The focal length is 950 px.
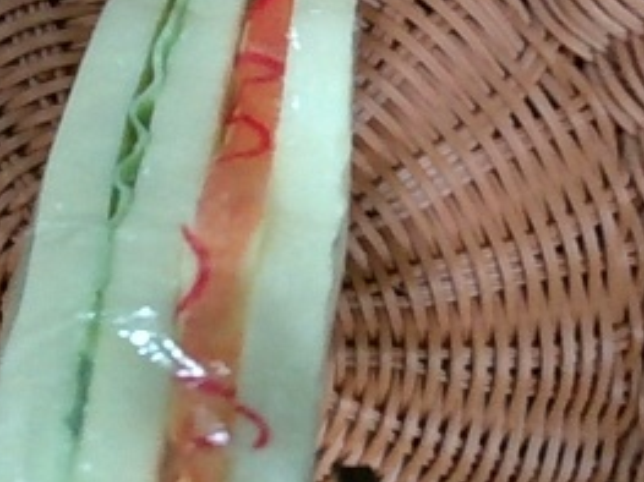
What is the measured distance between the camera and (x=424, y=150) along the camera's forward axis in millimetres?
202

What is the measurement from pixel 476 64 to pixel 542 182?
0.096ft

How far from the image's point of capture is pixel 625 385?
222 millimetres

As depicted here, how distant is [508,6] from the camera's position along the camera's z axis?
0.637 ft

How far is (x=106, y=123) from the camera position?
15.9cm

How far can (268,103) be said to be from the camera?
15.9 cm

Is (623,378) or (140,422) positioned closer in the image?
(140,422)

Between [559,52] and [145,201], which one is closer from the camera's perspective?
[145,201]

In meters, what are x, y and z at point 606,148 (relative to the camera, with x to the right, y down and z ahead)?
(0.060, -0.020, 0.203)

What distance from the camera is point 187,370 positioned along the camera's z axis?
0.456 feet

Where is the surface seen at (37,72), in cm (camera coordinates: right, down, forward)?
(-6.2, -3.7, 20.3)

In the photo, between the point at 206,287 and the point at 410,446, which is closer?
the point at 206,287

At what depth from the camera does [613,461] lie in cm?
22.7

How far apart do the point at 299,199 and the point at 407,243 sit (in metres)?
0.060

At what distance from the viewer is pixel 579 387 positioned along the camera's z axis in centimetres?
21.9

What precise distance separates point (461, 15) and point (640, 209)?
0.191 ft

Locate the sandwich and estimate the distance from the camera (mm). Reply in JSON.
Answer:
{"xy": [199, 231], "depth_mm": 147}
